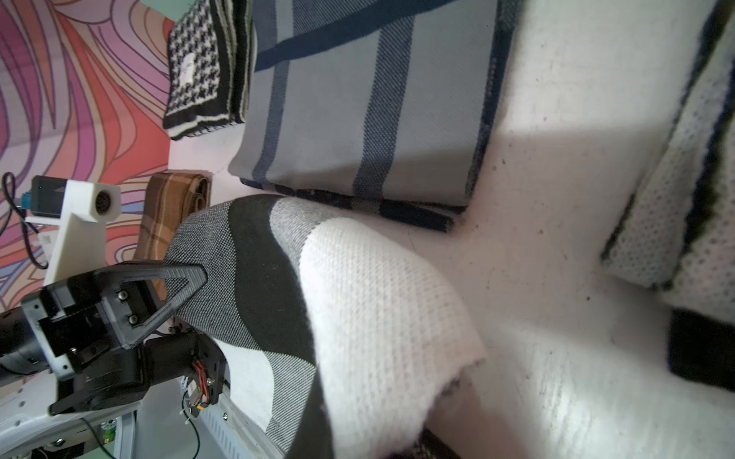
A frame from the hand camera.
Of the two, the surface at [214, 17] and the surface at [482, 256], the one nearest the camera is the surface at [482, 256].
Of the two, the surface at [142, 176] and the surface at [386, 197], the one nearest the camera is the surface at [386, 197].
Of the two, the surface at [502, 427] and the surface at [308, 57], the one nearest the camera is the surface at [502, 427].
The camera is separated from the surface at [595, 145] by 13.6 cm.
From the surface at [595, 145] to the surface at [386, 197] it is 11.9 cm.
